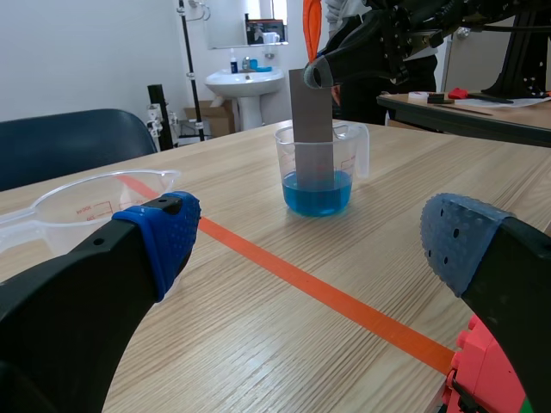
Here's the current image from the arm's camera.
I'm trying to figure out how much farther back the spot at (250, 152) is than the spot at (415, 382). Any idea? 44.4cm more distance.
I'm trying to figure out how much farther back the spot at (398, 112) is than the spot at (497, 281). Any idea? 93.0cm more distance.
I'm trying to figure out how much farther back the spot at (262, 91) is than the spot at (368, 275). Any idea? 221.6cm more distance.
